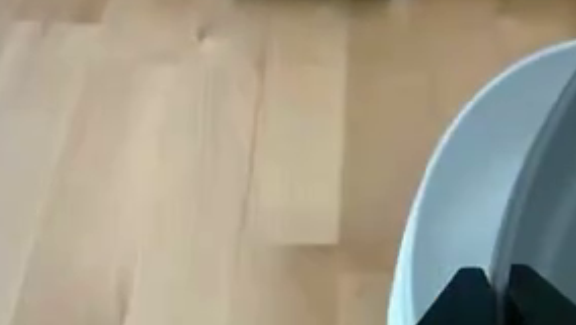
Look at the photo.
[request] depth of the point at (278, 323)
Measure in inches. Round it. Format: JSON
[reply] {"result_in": 12}
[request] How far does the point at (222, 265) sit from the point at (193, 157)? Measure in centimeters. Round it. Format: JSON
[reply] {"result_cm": 6}
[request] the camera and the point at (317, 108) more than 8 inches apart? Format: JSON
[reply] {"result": true}
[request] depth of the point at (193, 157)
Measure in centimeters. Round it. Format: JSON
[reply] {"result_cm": 36}
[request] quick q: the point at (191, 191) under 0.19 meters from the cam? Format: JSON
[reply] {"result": false}
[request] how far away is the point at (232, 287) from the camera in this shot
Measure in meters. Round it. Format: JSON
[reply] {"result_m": 0.32}
